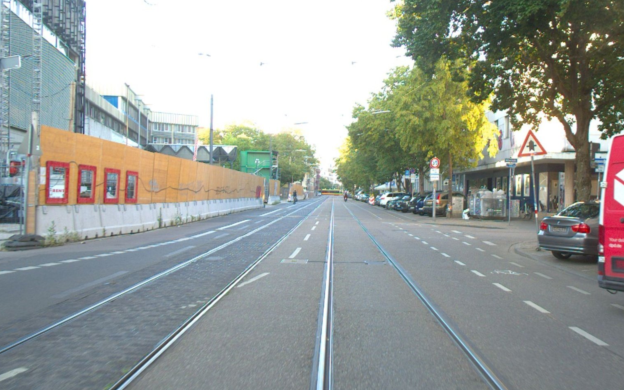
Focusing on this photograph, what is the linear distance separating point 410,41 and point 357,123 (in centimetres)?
3893

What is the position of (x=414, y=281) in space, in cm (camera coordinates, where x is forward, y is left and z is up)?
(1132, -177, -142)

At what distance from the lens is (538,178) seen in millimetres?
38146

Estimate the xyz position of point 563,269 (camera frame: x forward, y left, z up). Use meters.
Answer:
(13.96, -5.39, -1.52)

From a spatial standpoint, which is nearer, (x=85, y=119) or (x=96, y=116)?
(x=85, y=119)

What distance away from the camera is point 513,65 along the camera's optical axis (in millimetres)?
23183

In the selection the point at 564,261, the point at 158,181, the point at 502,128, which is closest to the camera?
the point at 564,261

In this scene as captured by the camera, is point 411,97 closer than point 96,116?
Yes

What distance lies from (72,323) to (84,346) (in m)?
1.26

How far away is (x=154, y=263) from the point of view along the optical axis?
43.8ft

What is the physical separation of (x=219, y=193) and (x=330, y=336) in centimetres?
3640

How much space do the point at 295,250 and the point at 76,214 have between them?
23.7 ft

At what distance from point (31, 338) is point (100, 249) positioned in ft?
33.1

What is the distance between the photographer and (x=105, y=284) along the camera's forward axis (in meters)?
10.4

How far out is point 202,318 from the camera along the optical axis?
309 inches

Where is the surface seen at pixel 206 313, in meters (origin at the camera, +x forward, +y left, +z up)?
(8.12, 1.28, -1.38)

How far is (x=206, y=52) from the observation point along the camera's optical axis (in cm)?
2161

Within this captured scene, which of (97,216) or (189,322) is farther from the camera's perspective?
(97,216)

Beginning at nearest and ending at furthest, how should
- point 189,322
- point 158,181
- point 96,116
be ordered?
point 189,322
point 158,181
point 96,116

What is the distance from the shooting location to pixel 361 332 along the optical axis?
7.10 meters

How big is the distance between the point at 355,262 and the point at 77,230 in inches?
368

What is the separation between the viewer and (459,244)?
19.5 meters

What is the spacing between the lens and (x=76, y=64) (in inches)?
2692
